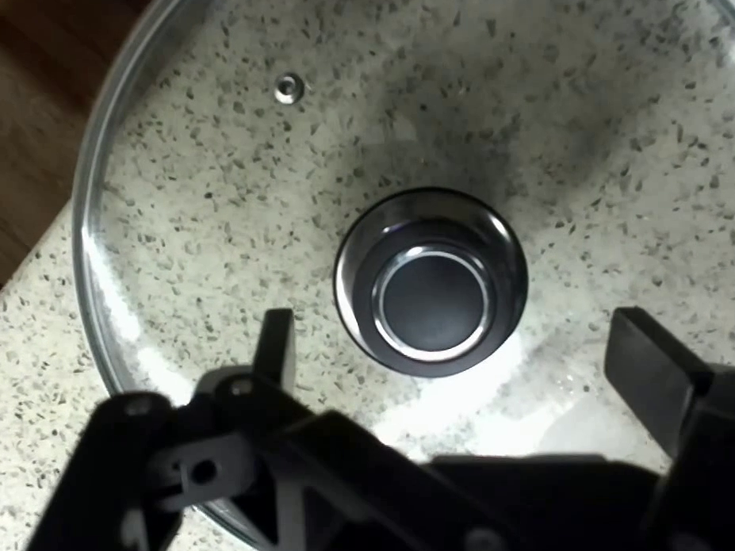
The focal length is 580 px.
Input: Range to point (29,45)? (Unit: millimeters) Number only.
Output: 1039
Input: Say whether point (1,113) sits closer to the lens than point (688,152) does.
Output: No
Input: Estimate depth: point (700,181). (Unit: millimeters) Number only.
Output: 205
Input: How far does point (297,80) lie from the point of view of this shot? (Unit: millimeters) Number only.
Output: 208
